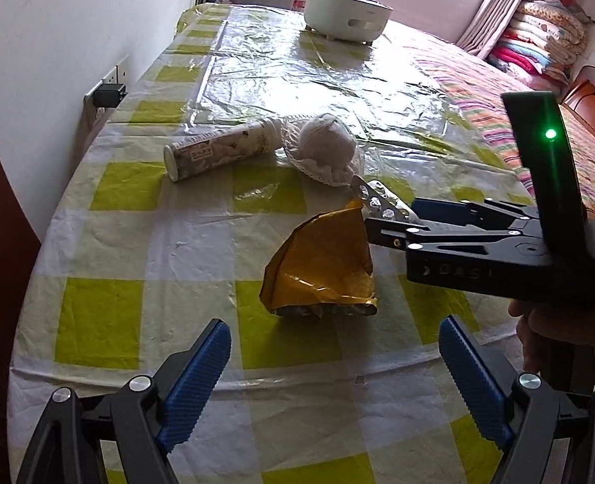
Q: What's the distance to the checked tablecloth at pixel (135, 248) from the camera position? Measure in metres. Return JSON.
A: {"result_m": 0.180}
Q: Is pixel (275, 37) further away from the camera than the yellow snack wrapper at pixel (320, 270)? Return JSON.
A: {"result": true}
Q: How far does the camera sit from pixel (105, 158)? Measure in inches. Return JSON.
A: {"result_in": 8.7}
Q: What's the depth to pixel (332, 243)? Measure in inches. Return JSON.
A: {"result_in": 6.7}
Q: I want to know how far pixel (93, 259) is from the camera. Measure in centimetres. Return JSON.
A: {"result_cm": 16.7}
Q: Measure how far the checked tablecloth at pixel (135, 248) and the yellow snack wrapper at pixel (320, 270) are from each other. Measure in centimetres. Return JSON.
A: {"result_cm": 12.0}
